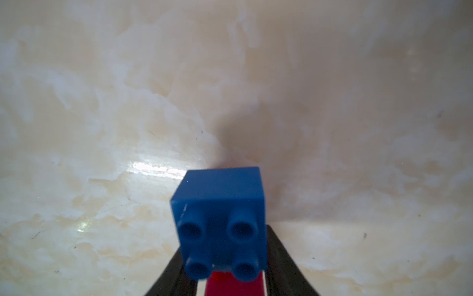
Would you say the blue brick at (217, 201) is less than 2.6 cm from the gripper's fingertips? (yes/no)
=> no
